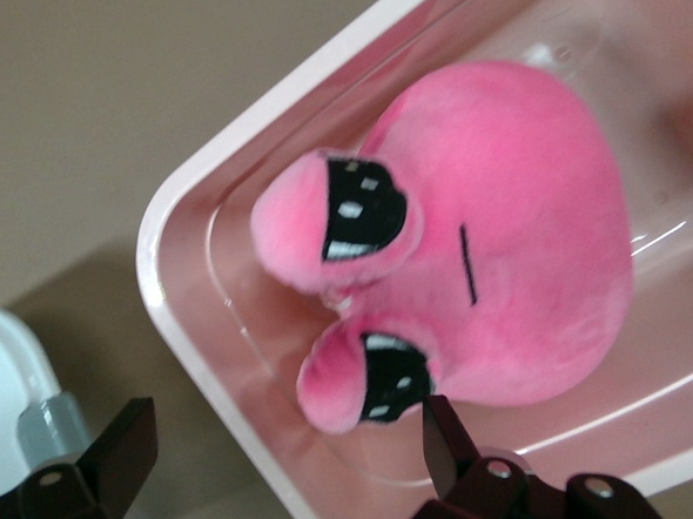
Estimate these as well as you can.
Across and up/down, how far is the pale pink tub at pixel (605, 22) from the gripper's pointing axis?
Move 7.6 in to the right and 7.1 in up.
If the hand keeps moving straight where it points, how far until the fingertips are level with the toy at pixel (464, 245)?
Still 1.2 in.
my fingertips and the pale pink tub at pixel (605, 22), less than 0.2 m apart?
no
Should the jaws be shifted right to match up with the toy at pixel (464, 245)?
yes
